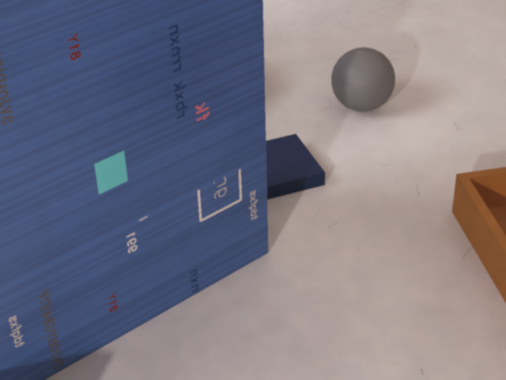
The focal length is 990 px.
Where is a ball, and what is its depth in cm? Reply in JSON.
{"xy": [363, 79], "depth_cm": 64.4}
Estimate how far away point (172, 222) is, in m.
0.49
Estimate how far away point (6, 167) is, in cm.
41.2
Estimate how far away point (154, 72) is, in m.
0.44
